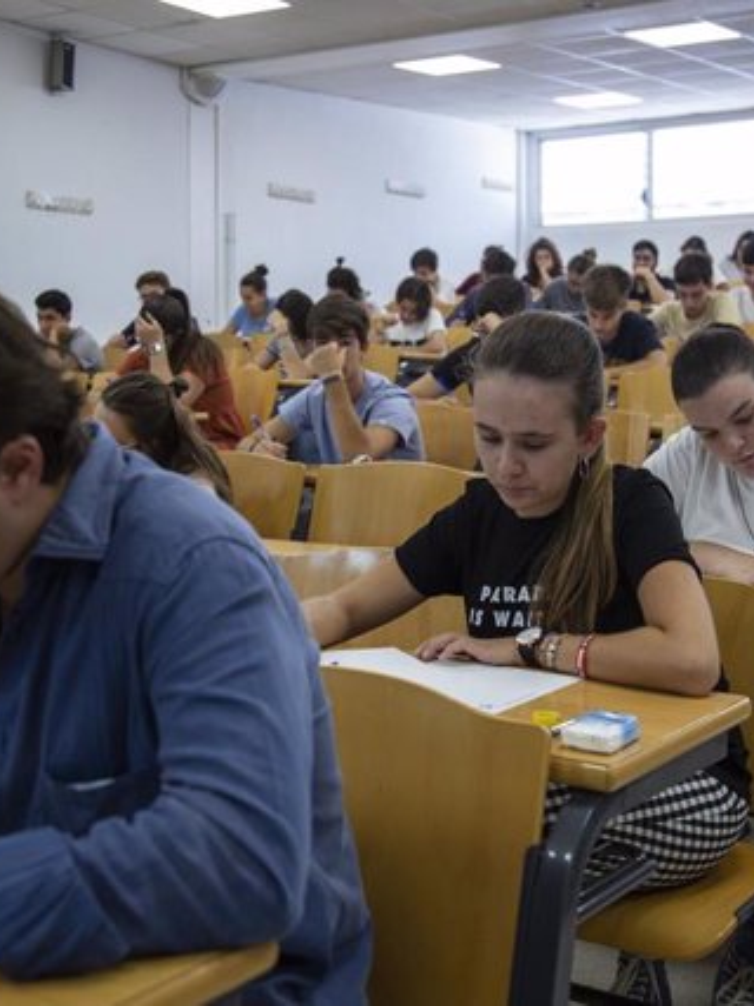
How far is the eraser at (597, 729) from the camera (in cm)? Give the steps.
Edges: (554, 732), (640, 731)
Actual size ≈ 9.0 cm
Size in the image = √((640 − 554)² + (732 − 731)²) = 86 px
Focal length ≈ 1450 px
Depth = focal length × actual size ÷ size in the image = 1450 × 9.0 ÷ 86 = 151.7 cm
